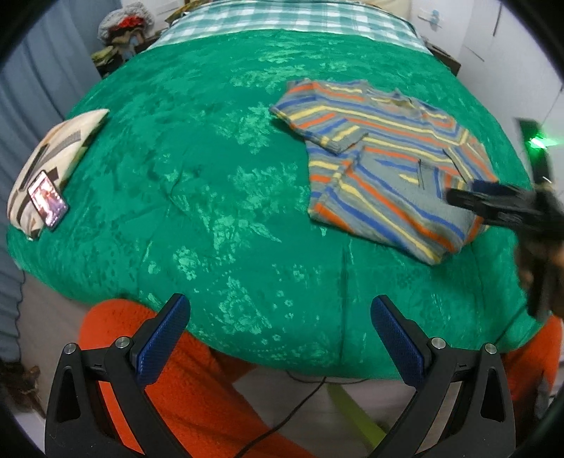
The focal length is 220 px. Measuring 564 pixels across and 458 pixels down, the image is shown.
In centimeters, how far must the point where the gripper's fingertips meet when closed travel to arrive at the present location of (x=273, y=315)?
9.9

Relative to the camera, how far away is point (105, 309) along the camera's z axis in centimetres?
17.9

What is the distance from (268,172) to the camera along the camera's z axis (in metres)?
0.294

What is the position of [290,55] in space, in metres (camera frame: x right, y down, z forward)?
(0.037, -0.543, 0.499)

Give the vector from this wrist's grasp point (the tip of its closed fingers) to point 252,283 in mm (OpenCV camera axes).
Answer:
(-29, 20, 98)

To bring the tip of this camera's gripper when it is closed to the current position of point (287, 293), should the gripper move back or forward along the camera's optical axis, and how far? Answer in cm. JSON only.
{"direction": "forward", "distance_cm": 9.4}

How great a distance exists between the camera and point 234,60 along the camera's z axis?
49.1 cm

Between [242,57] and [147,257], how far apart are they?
2.077 ft

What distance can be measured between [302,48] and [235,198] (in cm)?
65.7

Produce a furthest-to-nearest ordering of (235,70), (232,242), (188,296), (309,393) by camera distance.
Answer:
1. (309,393)
2. (235,70)
3. (232,242)
4. (188,296)

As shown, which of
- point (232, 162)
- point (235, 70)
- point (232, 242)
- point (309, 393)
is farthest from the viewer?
point (309, 393)

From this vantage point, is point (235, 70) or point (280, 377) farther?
point (280, 377)

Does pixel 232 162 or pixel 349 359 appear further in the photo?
pixel 232 162

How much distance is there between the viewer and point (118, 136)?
364 mm

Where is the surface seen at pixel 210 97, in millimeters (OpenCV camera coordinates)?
(-150, -298, 392)

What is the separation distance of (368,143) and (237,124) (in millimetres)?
226

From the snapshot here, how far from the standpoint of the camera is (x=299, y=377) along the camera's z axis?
564 millimetres

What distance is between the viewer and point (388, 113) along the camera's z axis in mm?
359

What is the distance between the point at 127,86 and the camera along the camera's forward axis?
504 millimetres

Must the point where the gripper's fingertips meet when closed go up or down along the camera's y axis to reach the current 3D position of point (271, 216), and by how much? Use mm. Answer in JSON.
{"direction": "up", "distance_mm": 55}

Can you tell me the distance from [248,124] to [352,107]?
8.24 inches

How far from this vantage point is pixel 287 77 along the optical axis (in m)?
0.420

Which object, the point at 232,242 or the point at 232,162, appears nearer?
the point at 232,242

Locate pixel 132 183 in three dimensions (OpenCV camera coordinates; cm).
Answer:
(-24.4, -8.2, 29.5)

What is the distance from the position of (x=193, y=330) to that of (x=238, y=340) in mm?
52

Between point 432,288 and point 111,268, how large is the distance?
416 mm

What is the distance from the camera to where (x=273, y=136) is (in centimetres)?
32.6
